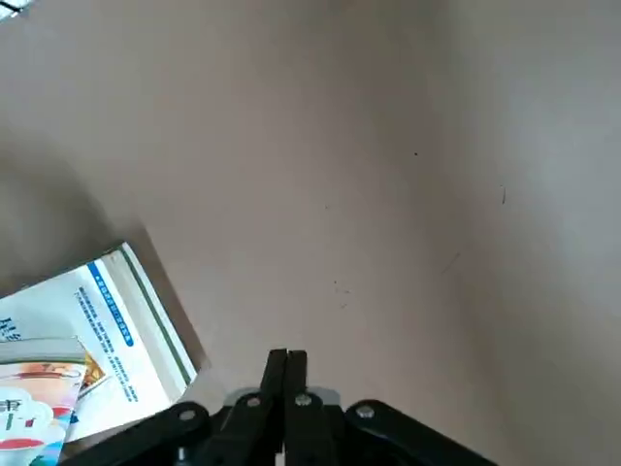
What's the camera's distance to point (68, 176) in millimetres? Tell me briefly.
Approximately 393 mm.
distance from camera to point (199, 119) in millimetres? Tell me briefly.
377 mm or so.
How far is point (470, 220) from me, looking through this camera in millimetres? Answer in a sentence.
Point (470, 220) sits about 381 mm away.
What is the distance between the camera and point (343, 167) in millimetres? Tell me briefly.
Depth: 378 mm.
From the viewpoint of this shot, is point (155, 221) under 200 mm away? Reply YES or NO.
NO.
